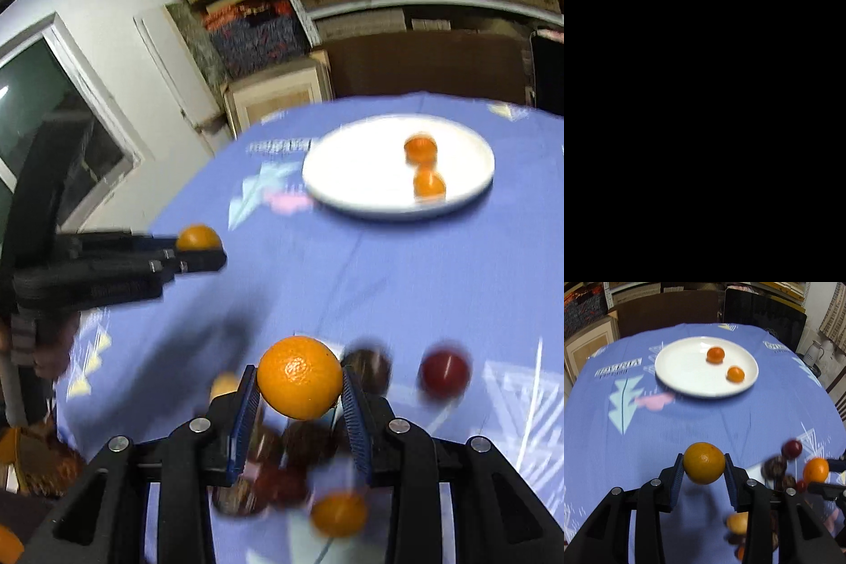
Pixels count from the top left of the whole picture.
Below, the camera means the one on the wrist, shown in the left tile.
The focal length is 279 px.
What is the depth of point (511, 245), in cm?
21.5
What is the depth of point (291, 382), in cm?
10.2
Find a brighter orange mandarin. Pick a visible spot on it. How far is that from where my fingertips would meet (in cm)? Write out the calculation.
Where the fingertips would meet: at (303, 380), depth ≈ 12.9 cm
Brighter orange mandarin: at (299, 377), depth ≈ 10.3 cm
Ahead = object depth - fingertip depth = 10.3 - 12.9 = -2.6 cm
Right of the fingertips ≈ -0.2 cm
Down from the fingertips ≈ -0.8 cm
Total distance = sqrt(ahead^2 + right^2 + down^2) = sqrt((-2.6)^2 + (-0.2)^2 + (-0.8)^2) = 2.7 cm
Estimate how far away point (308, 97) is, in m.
1.007
